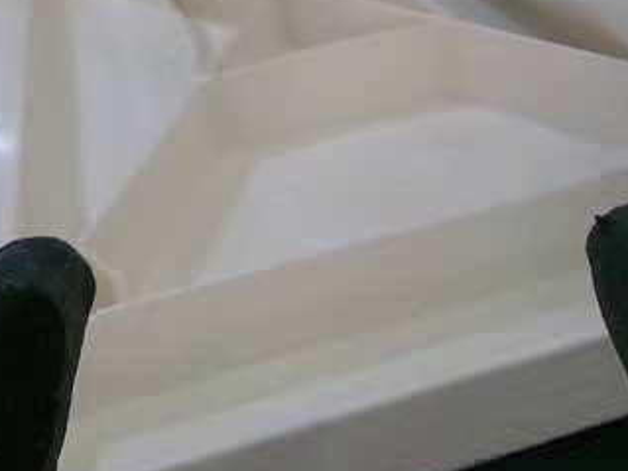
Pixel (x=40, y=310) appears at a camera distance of 8.4 cm.
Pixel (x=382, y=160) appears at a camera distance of 27.4 cm.
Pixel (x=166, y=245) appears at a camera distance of 24.2 cm.
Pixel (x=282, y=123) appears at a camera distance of 28.1 cm.
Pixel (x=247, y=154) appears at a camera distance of 27.8 cm.
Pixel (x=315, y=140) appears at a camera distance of 28.3 cm.
